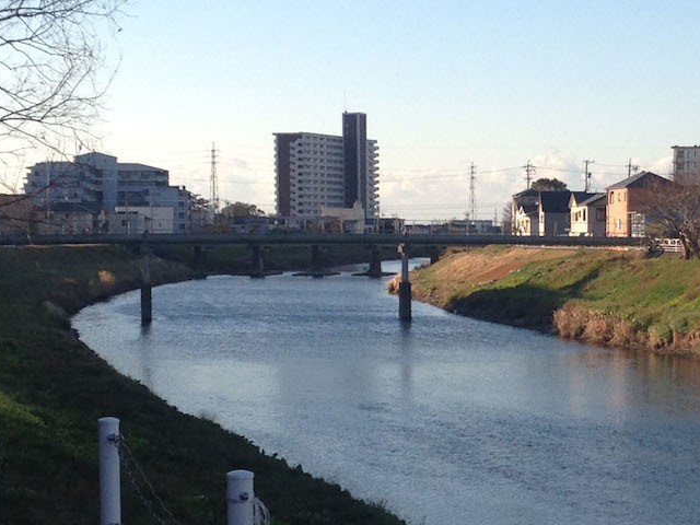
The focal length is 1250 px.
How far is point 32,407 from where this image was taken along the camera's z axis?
19778 mm

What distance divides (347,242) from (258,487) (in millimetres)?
46608

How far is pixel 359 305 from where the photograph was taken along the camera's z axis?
6112 centimetres

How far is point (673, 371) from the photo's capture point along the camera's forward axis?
1356 inches

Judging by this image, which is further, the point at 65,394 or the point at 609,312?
the point at 609,312

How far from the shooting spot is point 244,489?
710 centimetres

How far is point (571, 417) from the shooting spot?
26393 millimetres

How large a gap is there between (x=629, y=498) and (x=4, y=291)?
42249 mm

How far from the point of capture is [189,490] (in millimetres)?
14676

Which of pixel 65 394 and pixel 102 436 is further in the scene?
pixel 65 394

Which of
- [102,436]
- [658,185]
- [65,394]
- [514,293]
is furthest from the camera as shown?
[658,185]

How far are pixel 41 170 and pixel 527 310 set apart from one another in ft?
136

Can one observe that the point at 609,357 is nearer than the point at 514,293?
Yes

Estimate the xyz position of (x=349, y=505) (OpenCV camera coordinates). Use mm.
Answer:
(-10, 2907, 14986)

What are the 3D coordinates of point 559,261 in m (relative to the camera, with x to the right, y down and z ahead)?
(10.30, -0.03, 62.38)

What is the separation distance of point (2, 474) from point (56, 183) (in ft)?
18.8

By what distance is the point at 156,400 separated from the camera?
74.0ft

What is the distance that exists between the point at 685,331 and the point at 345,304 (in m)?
24.7

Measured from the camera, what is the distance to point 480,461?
21.3 metres

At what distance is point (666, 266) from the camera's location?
169ft

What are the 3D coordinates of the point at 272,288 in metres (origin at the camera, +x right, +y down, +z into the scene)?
(-4.70, 1.56, 75.92)

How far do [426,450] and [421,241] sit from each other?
37.2 metres

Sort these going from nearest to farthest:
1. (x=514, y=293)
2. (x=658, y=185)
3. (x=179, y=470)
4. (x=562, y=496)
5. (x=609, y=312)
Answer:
(x=179, y=470) → (x=562, y=496) → (x=609, y=312) → (x=514, y=293) → (x=658, y=185)
